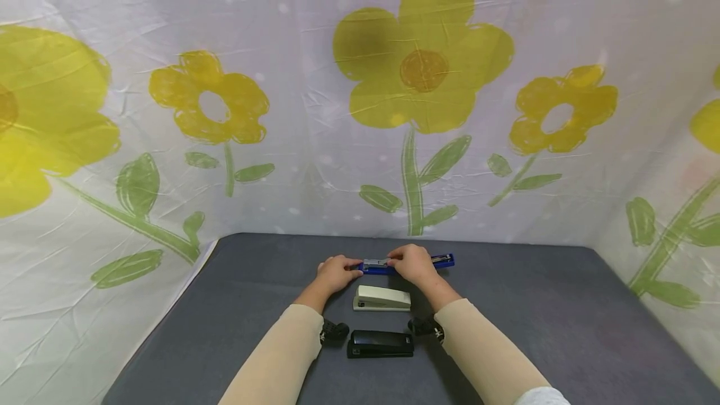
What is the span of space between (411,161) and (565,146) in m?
0.303

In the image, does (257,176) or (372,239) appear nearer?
(257,176)

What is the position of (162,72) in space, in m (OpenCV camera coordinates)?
(-0.314, -0.224, 0.418)

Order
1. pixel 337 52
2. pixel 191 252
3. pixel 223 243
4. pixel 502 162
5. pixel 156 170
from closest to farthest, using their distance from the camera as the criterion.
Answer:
pixel 337 52 < pixel 156 170 < pixel 502 162 < pixel 191 252 < pixel 223 243

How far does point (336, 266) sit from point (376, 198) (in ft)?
0.631

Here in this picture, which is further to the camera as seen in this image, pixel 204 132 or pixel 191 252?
pixel 191 252

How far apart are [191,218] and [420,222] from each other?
0.540m

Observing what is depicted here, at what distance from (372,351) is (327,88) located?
52.1 centimetres

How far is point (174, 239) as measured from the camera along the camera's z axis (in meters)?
0.553

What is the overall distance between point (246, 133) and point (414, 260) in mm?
425

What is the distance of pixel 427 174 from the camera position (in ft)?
1.915

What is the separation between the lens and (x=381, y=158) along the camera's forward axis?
547 millimetres

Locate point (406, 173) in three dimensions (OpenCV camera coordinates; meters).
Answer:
(0.086, -0.069, 0.575)

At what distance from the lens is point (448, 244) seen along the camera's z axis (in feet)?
2.504

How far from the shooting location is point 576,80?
17.63 inches

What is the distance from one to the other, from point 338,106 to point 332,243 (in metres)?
0.406

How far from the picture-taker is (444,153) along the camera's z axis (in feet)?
1.795

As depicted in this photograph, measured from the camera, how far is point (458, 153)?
55.3 centimetres

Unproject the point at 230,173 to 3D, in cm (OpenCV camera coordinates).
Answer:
(-29.4, -7.2, 59.0)

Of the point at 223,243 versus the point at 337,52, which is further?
the point at 223,243

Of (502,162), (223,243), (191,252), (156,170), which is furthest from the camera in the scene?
(223,243)

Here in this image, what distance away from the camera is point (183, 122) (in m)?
0.478

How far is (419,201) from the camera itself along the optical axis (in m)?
0.645
